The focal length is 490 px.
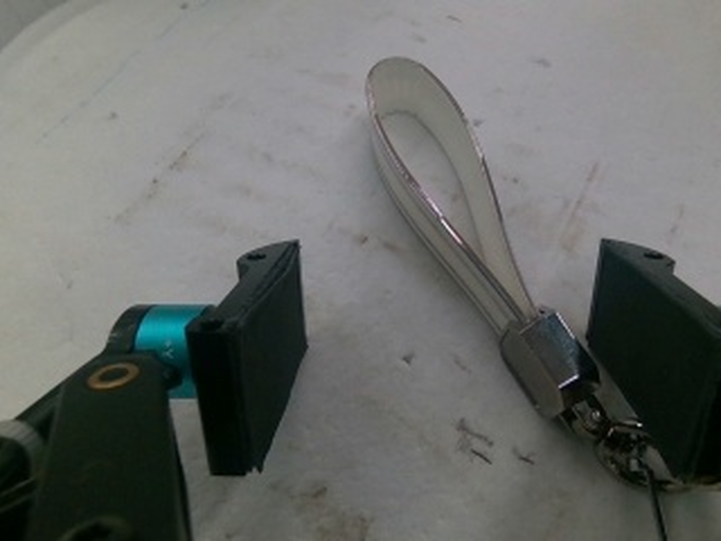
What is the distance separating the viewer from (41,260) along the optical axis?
0.12m

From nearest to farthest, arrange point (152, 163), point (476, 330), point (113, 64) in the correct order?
point (476, 330)
point (152, 163)
point (113, 64)

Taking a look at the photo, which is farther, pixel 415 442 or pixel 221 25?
pixel 221 25

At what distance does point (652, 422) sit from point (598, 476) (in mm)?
24

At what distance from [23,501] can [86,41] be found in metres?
0.15

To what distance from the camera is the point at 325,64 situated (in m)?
0.15

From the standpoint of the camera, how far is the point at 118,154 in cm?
13.8

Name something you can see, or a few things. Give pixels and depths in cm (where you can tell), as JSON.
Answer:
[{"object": "silver metal clasp", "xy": [546, 364], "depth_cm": 8.2}, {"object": "key ring", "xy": [629, 442]}]

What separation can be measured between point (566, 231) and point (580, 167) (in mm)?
20

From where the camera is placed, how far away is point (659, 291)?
69mm

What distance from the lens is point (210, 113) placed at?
0.14 meters

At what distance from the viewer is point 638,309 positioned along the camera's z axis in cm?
7.4

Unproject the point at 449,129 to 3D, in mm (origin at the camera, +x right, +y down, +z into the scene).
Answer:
(23, -35, 122)

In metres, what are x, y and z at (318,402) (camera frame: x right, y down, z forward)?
(-0.008, 0.027, 0.101)

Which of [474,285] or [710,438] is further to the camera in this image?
[474,285]

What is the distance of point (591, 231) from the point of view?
0.371 ft

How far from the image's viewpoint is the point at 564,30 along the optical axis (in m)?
0.15

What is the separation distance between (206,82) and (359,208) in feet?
0.22
